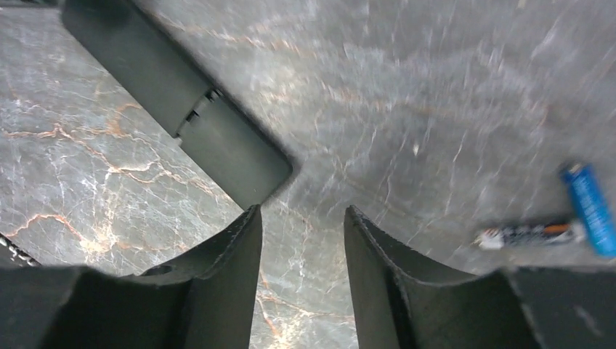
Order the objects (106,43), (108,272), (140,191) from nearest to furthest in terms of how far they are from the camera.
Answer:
(106,43)
(140,191)
(108,272)

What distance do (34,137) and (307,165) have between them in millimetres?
194

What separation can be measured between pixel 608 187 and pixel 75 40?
0.966ft

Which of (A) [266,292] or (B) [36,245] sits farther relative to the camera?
(B) [36,245]

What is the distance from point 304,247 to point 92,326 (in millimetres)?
150

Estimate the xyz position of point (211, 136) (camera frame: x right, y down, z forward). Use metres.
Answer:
(-0.050, -0.021, 0.166)

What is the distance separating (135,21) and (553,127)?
0.210 meters

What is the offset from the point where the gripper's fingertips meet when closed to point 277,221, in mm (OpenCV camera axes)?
(-15, 10, 34)

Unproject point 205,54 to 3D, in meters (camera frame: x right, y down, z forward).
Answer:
(-0.056, -0.067, 0.172)

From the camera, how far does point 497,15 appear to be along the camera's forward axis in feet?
0.445

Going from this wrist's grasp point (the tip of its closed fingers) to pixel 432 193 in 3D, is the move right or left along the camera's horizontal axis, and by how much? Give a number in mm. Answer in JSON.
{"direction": "right", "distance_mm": 65}

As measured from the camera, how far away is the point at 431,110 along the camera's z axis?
150 millimetres

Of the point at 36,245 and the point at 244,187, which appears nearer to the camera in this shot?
the point at 244,187

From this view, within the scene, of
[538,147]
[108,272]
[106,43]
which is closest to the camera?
[538,147]

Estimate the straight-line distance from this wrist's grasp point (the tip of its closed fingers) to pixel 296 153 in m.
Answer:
0.036

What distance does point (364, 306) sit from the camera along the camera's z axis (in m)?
0.099

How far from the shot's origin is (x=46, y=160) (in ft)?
0.710

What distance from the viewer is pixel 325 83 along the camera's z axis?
0.523 ft

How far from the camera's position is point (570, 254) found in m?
0.149

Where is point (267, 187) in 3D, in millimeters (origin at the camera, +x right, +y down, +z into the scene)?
(-21, 7, 168)

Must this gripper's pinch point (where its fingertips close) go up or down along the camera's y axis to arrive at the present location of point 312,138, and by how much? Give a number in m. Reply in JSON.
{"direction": "up", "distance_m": 0.036}

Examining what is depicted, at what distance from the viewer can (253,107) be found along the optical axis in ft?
0.563

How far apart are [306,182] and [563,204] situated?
4.86 inches

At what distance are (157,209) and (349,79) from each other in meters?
0.144

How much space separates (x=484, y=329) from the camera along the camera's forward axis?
0.039m

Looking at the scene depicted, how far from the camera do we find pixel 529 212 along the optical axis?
0.150 metres

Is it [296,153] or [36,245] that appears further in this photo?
[36,245]
